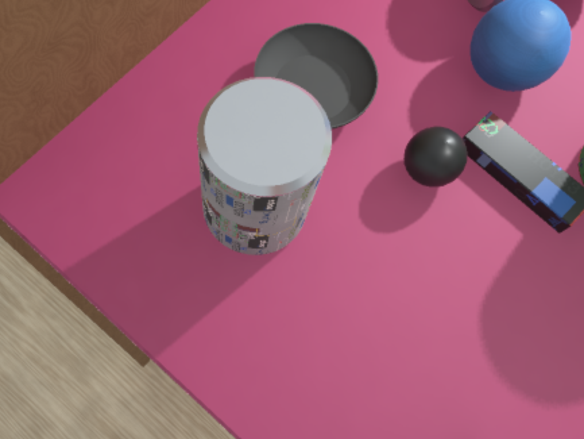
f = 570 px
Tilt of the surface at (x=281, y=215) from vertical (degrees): 0
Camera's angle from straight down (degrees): 22
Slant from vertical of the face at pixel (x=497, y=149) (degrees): 90
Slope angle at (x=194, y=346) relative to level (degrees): 0
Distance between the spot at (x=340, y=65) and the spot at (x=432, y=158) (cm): 11
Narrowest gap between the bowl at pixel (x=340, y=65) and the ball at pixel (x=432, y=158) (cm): 4
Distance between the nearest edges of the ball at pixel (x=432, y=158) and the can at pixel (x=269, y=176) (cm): 7
